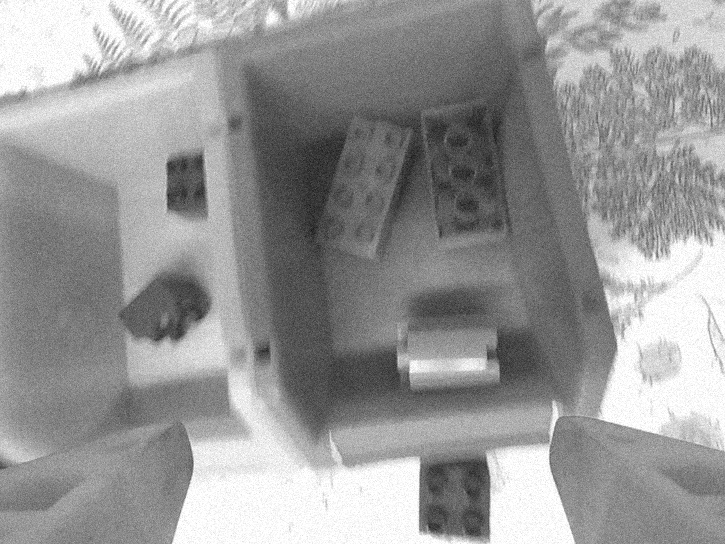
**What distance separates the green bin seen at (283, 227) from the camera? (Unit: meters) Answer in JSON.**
{"estimate_m": 0.187}

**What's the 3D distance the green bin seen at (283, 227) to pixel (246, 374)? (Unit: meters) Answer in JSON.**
{"estimate_m": 0.063}

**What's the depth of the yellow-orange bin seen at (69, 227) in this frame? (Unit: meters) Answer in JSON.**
{"estimate_m": 0.227}

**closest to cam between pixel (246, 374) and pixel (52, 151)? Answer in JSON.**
{"estimate": "pixel (246, 374)"}

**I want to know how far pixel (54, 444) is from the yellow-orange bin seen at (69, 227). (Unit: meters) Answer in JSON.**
{"estimate_m": 0.106}

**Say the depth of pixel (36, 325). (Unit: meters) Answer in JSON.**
{"estimate_m": 0.199}

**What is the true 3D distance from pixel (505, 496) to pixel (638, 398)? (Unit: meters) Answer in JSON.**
{"estimate_m": 0.078}

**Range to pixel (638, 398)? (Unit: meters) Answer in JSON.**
{"estimate_m": 0.205}

